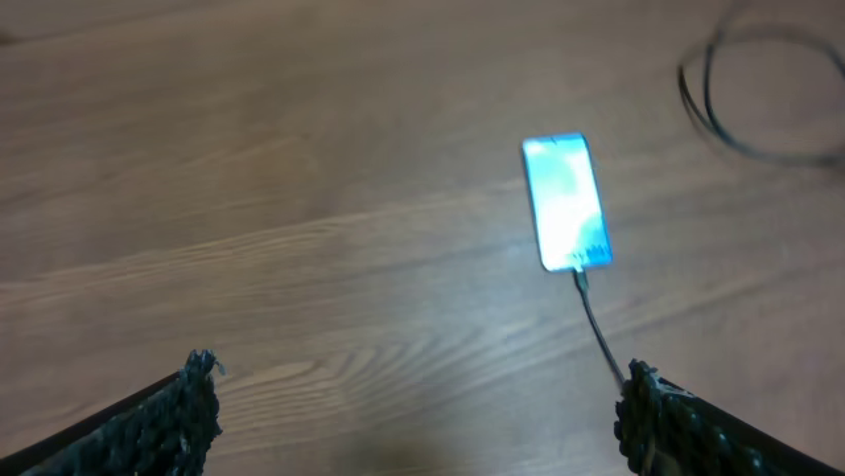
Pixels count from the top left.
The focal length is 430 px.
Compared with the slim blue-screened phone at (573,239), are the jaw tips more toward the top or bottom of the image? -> bottom
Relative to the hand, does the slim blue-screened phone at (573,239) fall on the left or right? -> right
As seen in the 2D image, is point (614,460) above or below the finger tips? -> below
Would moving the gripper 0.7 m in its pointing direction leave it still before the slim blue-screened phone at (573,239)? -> no
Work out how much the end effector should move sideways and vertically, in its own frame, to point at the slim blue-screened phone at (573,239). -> right 0.168 m, down 0.142 m
